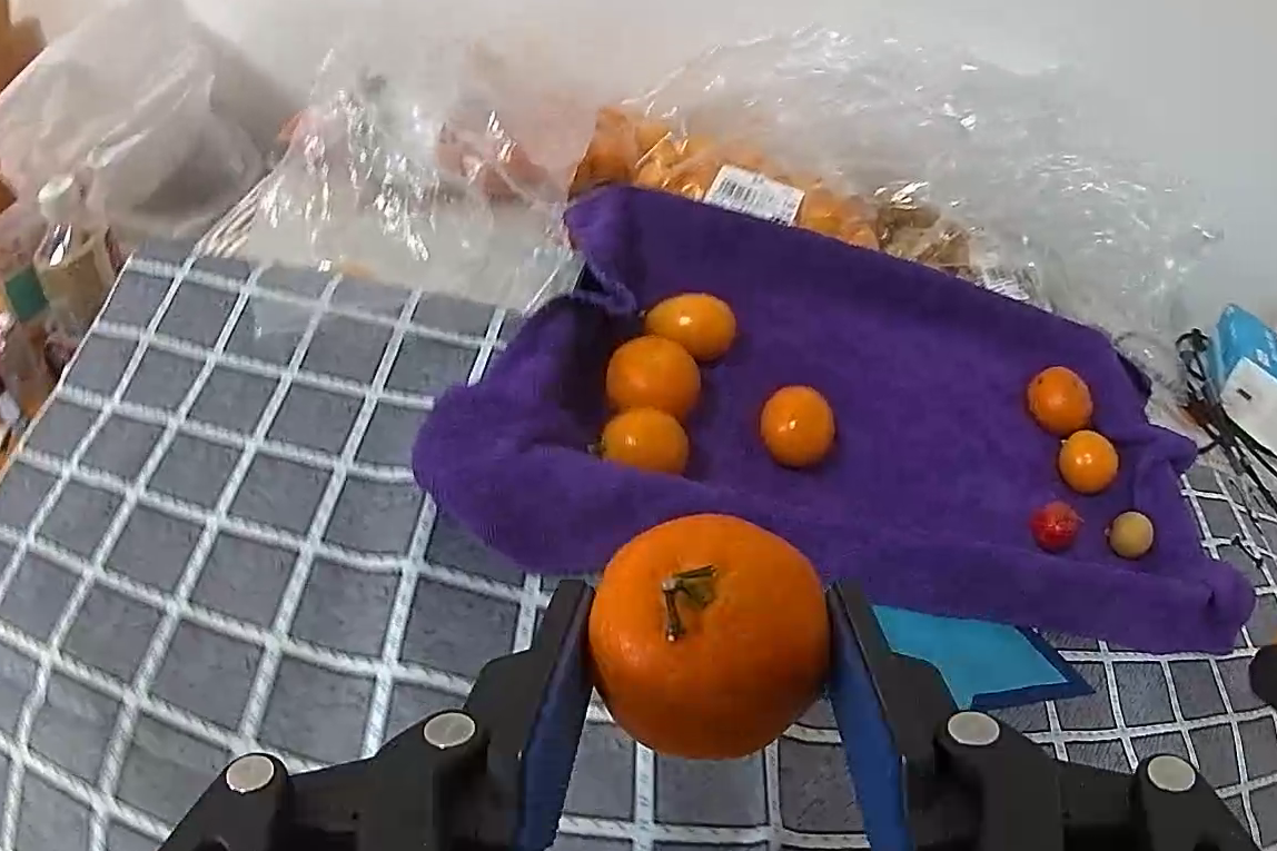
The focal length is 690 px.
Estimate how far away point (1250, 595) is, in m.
0.274
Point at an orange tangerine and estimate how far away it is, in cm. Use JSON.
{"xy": [710, 639], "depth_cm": 9.6}
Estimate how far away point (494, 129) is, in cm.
34.2
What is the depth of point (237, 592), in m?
0.193
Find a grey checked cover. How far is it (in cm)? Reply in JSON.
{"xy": [198, 544], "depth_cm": 19.8}
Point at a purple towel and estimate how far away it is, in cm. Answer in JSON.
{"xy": [899, 344], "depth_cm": 38.2}
